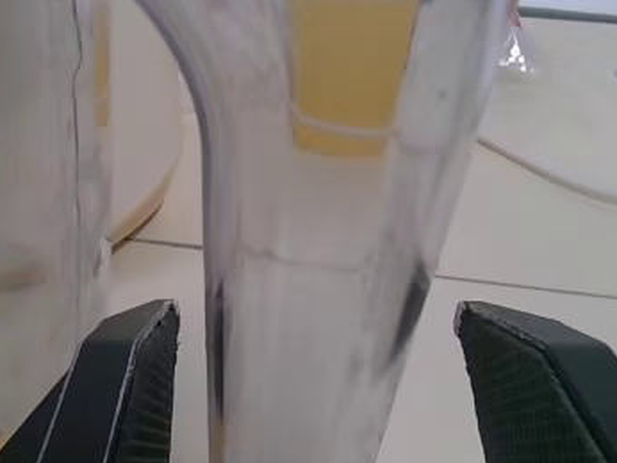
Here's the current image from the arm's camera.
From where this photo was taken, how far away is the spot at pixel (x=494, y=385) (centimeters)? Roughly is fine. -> 9 cm
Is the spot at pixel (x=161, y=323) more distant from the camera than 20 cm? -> no
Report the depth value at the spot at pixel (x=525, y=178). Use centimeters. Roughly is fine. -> 38 cm
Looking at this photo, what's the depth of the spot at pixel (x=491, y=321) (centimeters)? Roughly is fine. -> 9 cm
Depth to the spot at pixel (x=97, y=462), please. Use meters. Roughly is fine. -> 0.06 m
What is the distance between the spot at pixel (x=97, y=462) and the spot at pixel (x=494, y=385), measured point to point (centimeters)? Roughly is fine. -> 5 cm
